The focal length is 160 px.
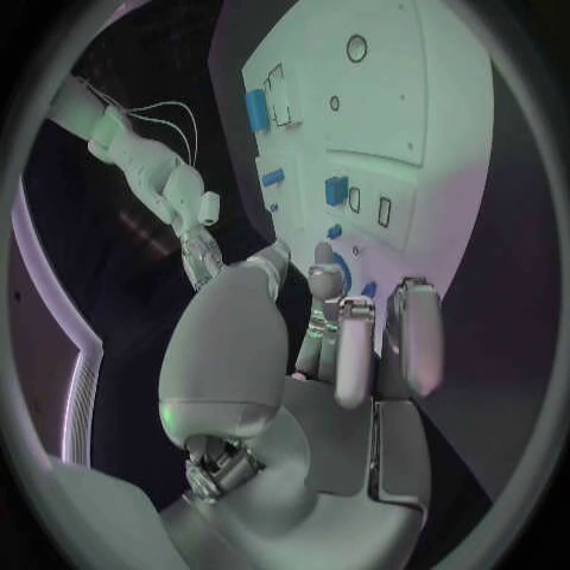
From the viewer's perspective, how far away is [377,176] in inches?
4.97

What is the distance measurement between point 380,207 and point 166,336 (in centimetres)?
120.2

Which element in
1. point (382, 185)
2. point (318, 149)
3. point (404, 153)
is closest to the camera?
point (404, 153)

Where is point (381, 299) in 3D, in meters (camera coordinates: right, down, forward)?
(0.129, 0.018, 0.199)

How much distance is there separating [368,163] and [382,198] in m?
0.031

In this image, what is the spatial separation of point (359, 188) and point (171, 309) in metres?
1.282

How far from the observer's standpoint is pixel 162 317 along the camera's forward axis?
97.0 centimetres

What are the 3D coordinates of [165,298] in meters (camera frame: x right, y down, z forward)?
(-0.985, 0.096, 1.081)

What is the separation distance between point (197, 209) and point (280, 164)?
0.589ft

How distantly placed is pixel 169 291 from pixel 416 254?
4.885 ft

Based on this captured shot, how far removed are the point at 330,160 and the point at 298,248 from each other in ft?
0.619

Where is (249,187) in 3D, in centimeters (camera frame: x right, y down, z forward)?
(-11.5, -23.8, 45.4)

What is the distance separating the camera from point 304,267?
0.363 m

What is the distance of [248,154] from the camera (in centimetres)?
36.2

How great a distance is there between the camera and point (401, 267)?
149mm

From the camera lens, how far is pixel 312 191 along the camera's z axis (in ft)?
0.724

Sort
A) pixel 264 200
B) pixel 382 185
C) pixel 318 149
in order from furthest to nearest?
pixel 264 200
pixel 318 149
pixel 382 185

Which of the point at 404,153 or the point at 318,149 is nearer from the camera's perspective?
the point at 404,153

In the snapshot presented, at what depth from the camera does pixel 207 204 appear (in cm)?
28.5

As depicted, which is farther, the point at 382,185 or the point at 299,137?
the point at 299,137

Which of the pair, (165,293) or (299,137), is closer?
(299,137)

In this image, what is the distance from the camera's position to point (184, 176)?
24.8 cm

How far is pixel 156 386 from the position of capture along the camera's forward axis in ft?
2.191
